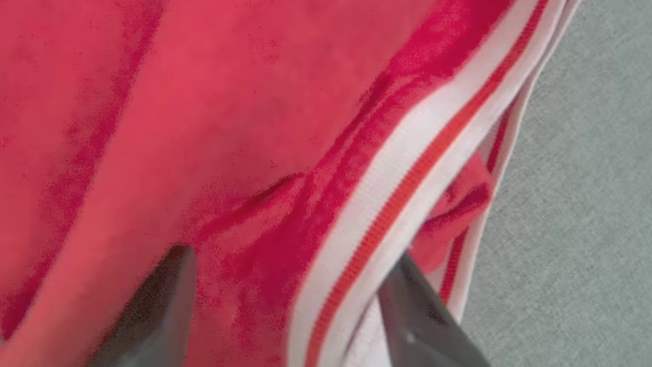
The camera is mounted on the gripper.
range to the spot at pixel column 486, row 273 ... 15.2 cm
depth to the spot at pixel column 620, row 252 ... 16.6 cm
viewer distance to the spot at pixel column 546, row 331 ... 16.2 cm
